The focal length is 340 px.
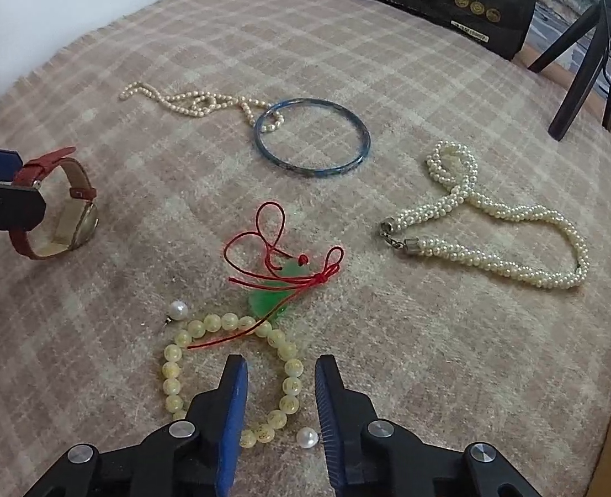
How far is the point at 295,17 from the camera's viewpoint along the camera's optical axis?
0.962ft

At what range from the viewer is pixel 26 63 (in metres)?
0.262

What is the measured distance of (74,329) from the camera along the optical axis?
137 mm

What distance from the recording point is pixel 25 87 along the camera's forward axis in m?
0.254

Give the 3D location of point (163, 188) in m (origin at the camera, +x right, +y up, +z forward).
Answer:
(-0.078, 0.035, 0.176)

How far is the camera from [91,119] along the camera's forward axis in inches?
8.36

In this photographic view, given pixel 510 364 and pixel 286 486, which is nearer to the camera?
pixel 286 486

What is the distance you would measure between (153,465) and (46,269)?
152 mm

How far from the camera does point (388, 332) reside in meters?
0.140

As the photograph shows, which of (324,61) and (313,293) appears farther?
(324,61)

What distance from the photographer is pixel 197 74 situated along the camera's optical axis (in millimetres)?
232

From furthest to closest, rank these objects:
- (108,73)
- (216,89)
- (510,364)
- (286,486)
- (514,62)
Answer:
(514,62) → (108,73) → (216,89) → (510,364) → (286,486)

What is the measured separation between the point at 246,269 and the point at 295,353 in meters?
0.045

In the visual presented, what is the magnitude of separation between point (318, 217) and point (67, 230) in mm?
144

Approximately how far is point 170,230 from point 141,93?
0.141 meters

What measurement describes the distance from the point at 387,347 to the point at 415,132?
0.467 ft

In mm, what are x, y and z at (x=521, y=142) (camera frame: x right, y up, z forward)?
(167, 85, 215)

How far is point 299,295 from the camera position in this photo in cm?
14.9

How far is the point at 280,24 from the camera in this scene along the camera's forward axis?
0.283 m

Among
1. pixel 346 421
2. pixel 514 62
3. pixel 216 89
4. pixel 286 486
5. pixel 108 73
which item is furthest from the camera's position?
pixel 514 62

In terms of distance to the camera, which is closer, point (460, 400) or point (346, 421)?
point (346, 421)

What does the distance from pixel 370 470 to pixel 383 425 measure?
13mm

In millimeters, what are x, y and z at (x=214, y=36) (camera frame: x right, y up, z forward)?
(-81, 203, 268)
